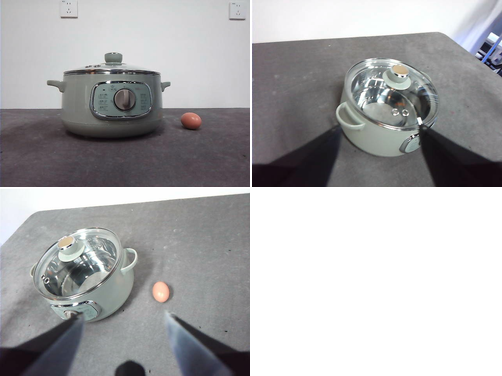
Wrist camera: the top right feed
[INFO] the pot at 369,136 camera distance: 38 cm
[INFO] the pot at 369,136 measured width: 22 cm
